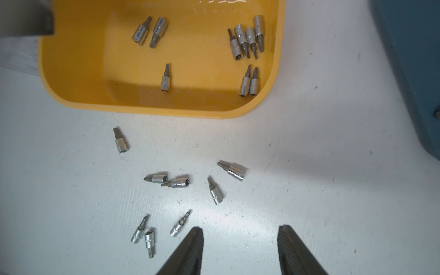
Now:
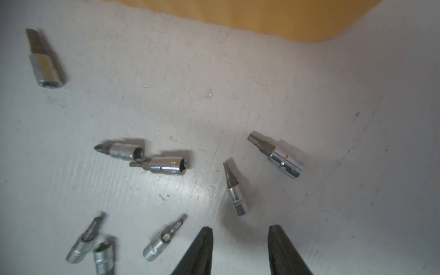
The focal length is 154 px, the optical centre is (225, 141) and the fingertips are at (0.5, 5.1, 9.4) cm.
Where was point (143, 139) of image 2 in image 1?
[166, 171]
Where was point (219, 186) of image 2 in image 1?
[206, 191]
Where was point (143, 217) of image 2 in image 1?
[169, 214]
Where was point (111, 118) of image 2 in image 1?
[151, 163]
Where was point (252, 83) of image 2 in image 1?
[217, 136]
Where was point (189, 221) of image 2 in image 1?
[193, 213]
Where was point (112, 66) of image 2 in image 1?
[150, 138]
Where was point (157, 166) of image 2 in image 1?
[174, 184]
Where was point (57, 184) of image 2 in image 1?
[124, 201]
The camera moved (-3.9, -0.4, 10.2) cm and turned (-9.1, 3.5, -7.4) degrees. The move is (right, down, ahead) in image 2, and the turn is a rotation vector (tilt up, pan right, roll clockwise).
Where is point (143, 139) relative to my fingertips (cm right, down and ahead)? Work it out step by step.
Match in image 1: (166, 171)
Lens distortion: small
Corrected for the turn = (166, 171) rotated by (9.1, -3.5, 7.4) degrees = (154, 138)
Shift in x = 154 − 143 = 11 px
Pixels from centre = 154 − 225 = -71 px
Depth = (focal length × move right − pixels from centre × move ahead) ÷ shift = (154 × (-3.9) − (-71) × 10.2) ÷ 11 = (-600.6 − (-724.2)) ÷ 11 = 123.6 ÷ 11 = 11.2 cm
Right of the camera = (x − centre x) × depth ÷ focal length = (143 − 225) × 11.2 ÷ 154 = -6.0 cm
Down from the camera = (y − centre y) × depth ÷ focal length = (139 − 141) × 11.2 ÷ 154 = -0.1 cm
From the fingertips = (right, down, depth) − fingertips = (-6.0, -0.1, 11.2) − (0.5, 5.1, 9.4) = (-6.5, -5.2, 1.8) cm
If I closed now, would that point be between the fingertips? no
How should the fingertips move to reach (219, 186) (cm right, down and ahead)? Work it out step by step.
Match in image 1: (206, 191)
Lens distortion: small
Corrected for the turn = (206, 191) rotated by (9.1, -3.5, 7.4) degrees = (193, 162)
Shift in x = 193 − 219 = -26 px
Pixels from centre = 193 − 225 = -32 px
Depth = (focal length × move right − pixels from centre × move ahead) ÷ shift = (154 × (-3.9) − (-32) × 10.2) ÷ (-26) = (-600.6 − (-326.4)) ÷ (-26) = -274.2 ÷ (-26) = 10.5 cm
Right of the camera ≈ -0.4 cm
Down from the camera ≈ 2.9 cm
From the fingertips = (right, down, depth) − fingertips = (-0.4, 2.9, 10.5) − (0.5, 5.1, 9.4) = (-0.9, -2.2, 1.1) cm
If I closed now, would that point be between the fingertips? no
